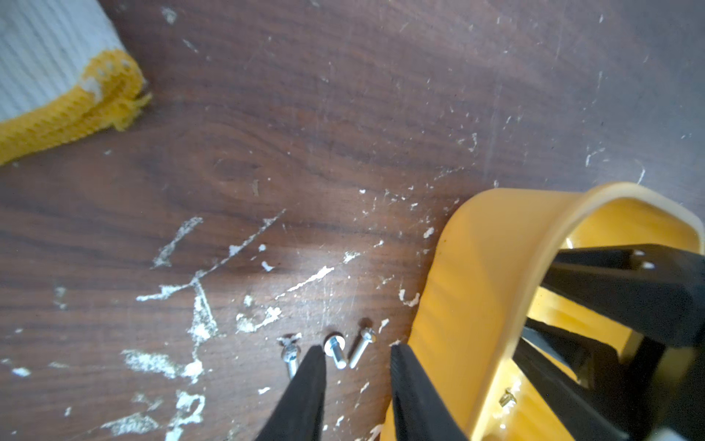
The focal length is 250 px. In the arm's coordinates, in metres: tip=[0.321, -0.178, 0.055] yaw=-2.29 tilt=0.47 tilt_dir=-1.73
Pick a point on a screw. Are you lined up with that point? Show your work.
Screw: pixel (334, 345)
Going straight down, the gripper lands at: (324, 300)
Gap right in the image ≈ 0.004 m
Gap up in the image ≈ -0.026 m
Image right, in the arm's axes = (cos(yaw), sin(yaw)) = (cos(-2.29), sin(-2.29)) = (-0.659, -0.752)
Image up, in the arm's axes = (-sin(yaw), cos(yaw)) = (0.752, -0.659)
Move = gap right × image right + gap up × image up = 0.004 × (-0.659, -0.752) + (-0.026) × (0.752, -0.659) = (-0.022, 0.014) m
Goal = tip + move = (0.321, -0.178) + (-0.022, 0.014) = (0.299, -0.164) m
Distance to move = √((-0.022)² + 0.014²) = 0.026 m
Lined up (within 0.02 m)? 0.026 ≥ 0.02, so no
